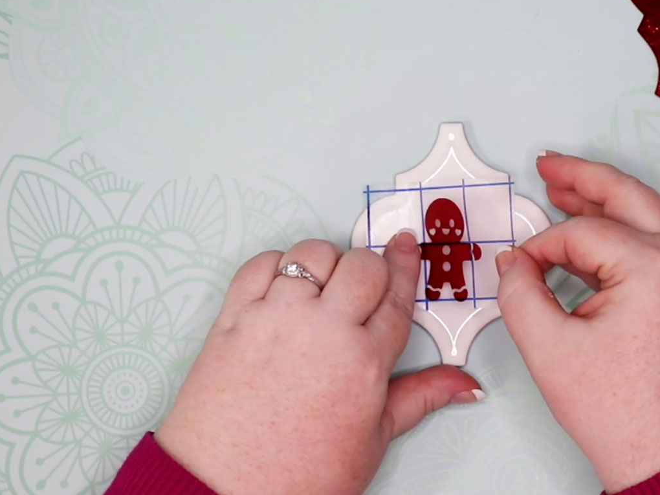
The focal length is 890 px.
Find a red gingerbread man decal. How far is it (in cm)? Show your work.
Pixel: (447, 250)
Endpoints: (444, 198), (455, 299)
Size in the image = √((455 - 444)² + (299 - 198)²) = 102 px
True size ≈ 4.8 cm
Distance from the camera = focal length × true size / size in the image = 890 × 4.8 / 102 = 41.9 cm
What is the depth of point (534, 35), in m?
0.432
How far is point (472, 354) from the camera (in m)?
0.422
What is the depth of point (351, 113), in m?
0.432
